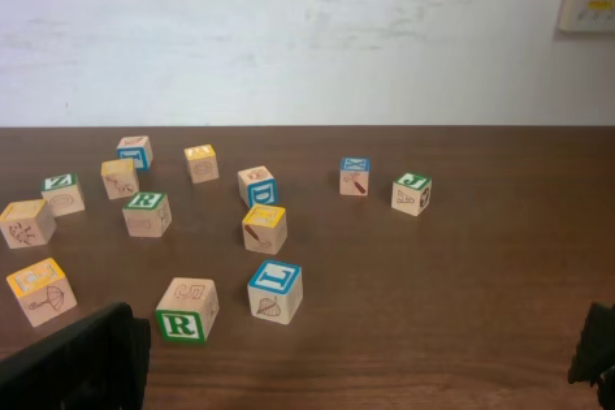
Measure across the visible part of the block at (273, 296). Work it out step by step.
Physical span ≈ 4.1 cm
Edge pixels: (268, 319), (282, 263)
Apparent span = √((282 - 268)² + (319 - 263)²) = 58 px
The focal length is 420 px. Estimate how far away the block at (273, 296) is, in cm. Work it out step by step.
Distance = focal length × physical span / apparent span = 420 × 4.1 / 58 = 29.7 cm
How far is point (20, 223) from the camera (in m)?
0.37
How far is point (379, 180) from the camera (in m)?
0.49
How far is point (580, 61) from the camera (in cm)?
60.2
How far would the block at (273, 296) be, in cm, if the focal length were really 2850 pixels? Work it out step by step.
Distance = focal length × physical span / apparent span = 2850 × 4.1 / 58 = 201.5 cm
